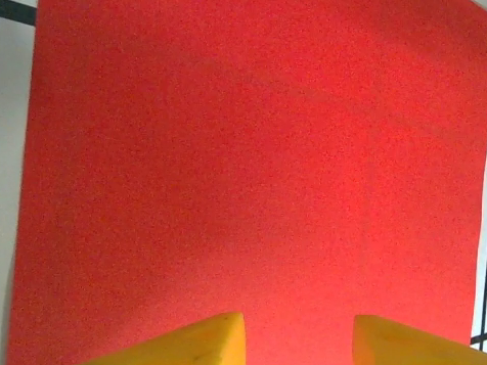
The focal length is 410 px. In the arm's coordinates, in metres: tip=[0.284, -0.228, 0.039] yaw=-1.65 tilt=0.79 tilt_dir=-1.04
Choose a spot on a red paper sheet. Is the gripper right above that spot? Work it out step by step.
Red paper sheet: pixel (258, 125)
Where the gripper would land: (229, 301)
Error right in the picture ≈ 0.010 m
Error up in the picture ≈ 0.052 m
Picture right, in the arm's axes = (cos(yaw), sin(yaw)) = (cos(-1.65), sin(-1.65)) = (-0.079, -0.997)
Picture up, in the arm's axes = (-sin(yaw), cos(yaw)) = (0.997, -0.079)
Move = error right × picture right + error up × picture up = 0.010 × (-0.079, -0.997) + 0.052 × (0.997, -0.079) = (0.051, -0.014) m
New position = tip + move = (0.284, -0.228) + (0.051, -0.014) = (0.335, -0.242) m
Distance to move = √(0.051² + (-0.014)²) = 0.053 m
Lined up (within 0.02 m)? 0.053 ≥ 0.02, so no
